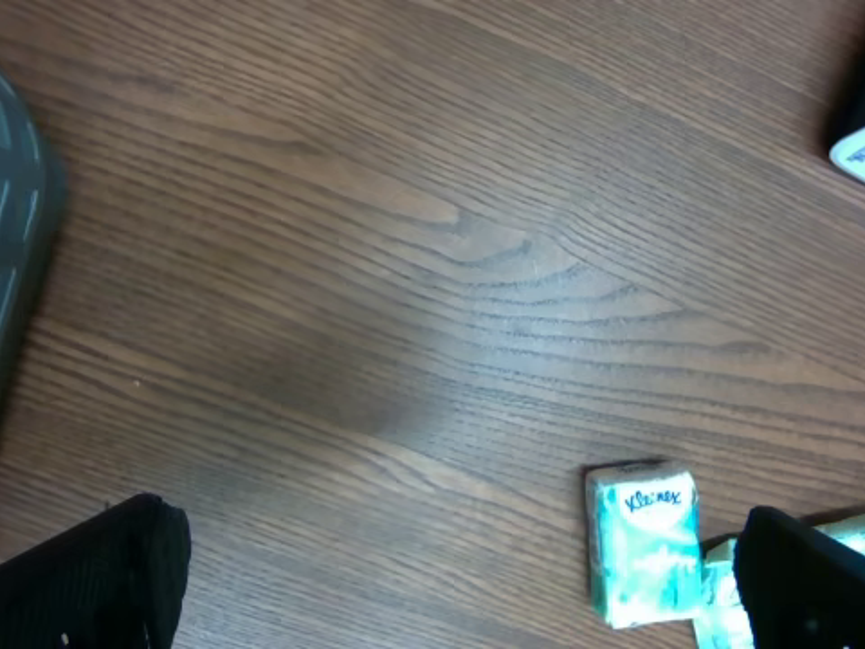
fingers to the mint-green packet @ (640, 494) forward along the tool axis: 15 cm
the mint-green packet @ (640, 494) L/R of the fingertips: right
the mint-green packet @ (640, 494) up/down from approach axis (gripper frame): 13 cm down
